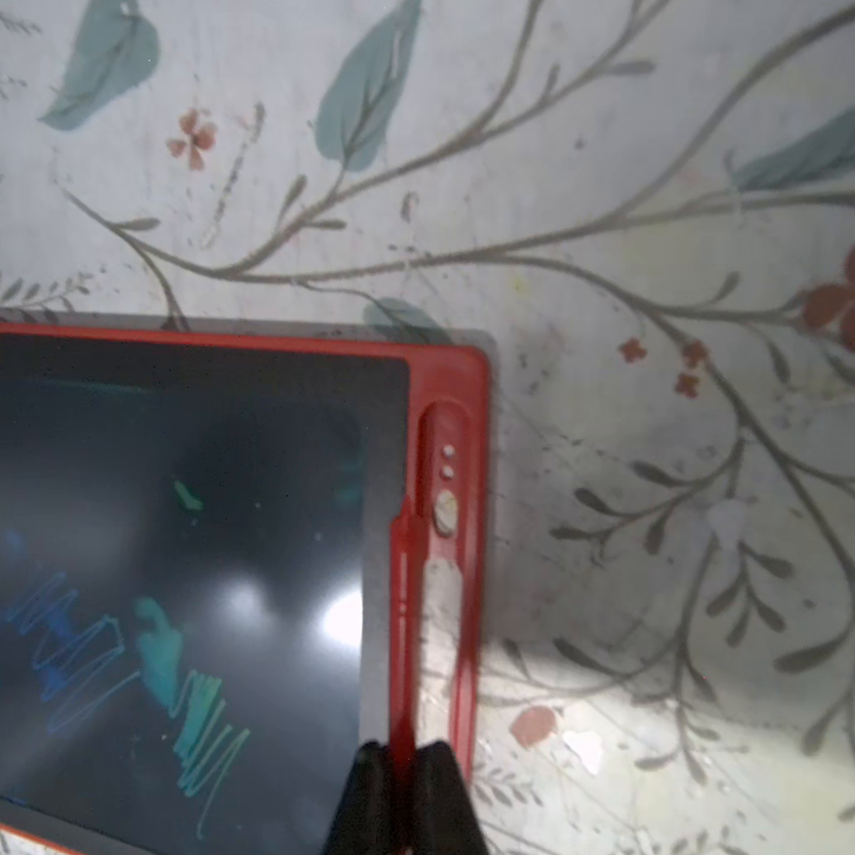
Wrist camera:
Only counting the approach direction, the red-framed tablet at column 109, row 538 is forward of the fingertip plane by 4.9 cm.
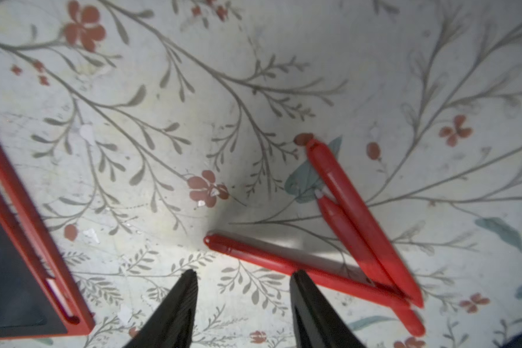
Only counting the approach direction, the red stylus at column 324, row 163 is forward of the fingertip plane by 1.4 cm.
